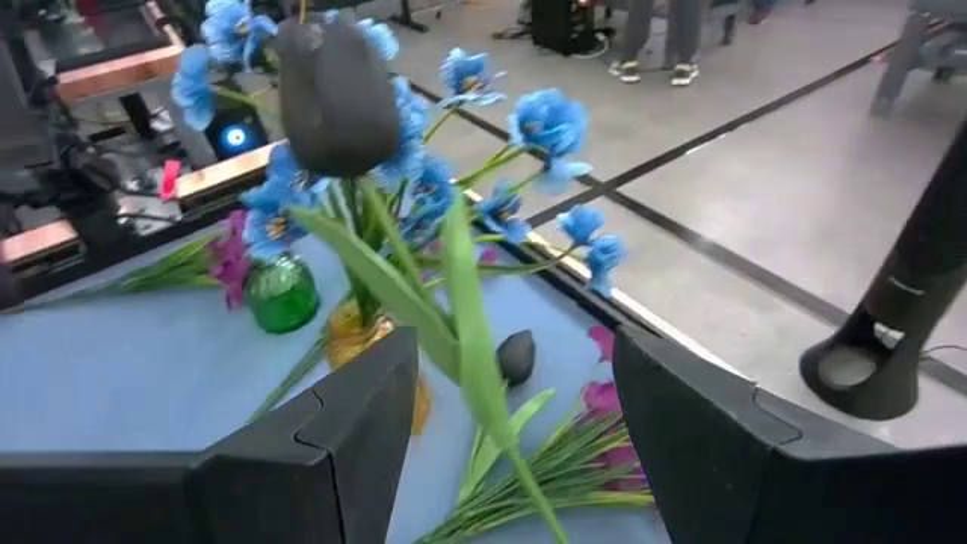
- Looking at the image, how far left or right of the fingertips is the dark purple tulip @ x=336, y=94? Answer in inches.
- Left by 2.2 inches
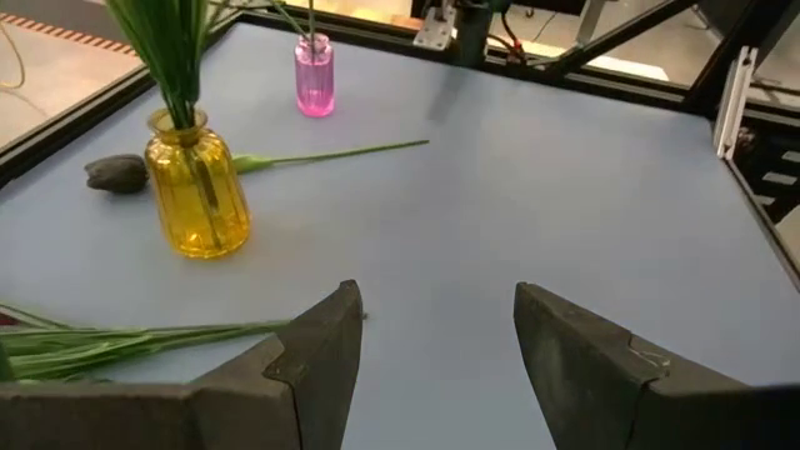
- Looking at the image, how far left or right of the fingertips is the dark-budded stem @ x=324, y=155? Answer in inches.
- Left by 3.8 inches
